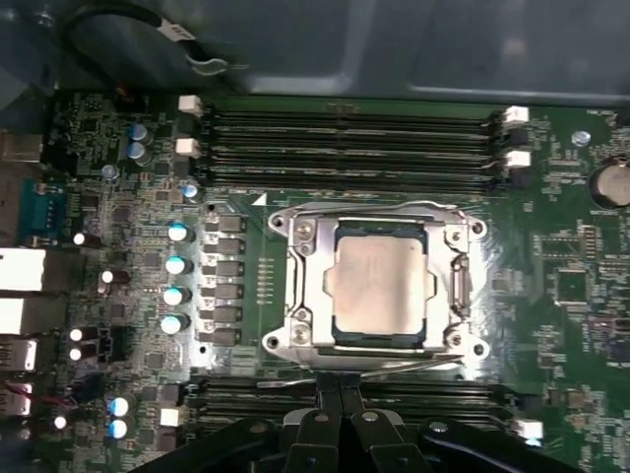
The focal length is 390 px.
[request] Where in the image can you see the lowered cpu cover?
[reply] <306, 285>
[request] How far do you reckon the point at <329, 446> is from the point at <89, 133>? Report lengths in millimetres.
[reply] 179
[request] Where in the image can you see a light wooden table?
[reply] not found
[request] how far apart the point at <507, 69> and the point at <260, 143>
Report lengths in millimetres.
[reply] 113
